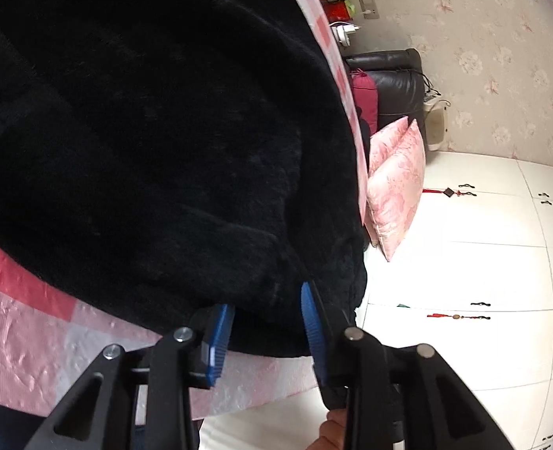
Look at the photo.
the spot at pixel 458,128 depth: 130.3 centimeters
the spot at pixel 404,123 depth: 104.5 centimeters
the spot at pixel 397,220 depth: 105.7 centimeters
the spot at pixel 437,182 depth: 138.3 centimeters
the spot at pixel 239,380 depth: 15.9 centimeters
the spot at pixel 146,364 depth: 6.0 centimeters
